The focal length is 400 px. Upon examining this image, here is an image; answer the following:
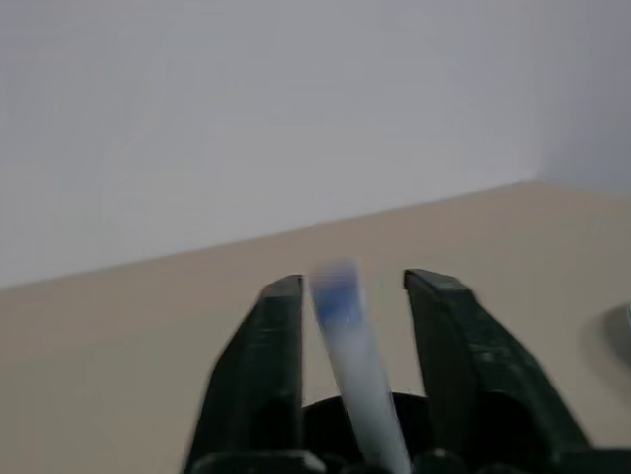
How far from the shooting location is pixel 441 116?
2.449 feet

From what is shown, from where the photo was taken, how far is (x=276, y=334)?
78 millimetres

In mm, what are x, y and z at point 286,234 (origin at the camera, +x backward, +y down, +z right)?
(-620, -4, -44)

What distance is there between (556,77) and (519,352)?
3.264 ft

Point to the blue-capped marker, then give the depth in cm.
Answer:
(346, 332), 11.0 cm

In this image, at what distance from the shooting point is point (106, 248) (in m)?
0.54

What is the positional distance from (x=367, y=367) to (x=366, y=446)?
29 millimetres

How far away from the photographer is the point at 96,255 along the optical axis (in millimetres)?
540

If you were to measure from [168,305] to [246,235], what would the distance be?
0.22 metres

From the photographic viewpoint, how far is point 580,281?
0.43 meters

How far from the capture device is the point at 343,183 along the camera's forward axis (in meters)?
0.69

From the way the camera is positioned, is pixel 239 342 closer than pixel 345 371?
Yes

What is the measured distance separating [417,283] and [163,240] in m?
0.53

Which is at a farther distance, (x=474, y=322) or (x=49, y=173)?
(x=49, y=173)

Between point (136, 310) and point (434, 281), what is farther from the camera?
point (136, 310)

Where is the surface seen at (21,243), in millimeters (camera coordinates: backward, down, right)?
(-496, 8, -367)

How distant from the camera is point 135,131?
0.51 metres

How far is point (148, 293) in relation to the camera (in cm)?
45.9
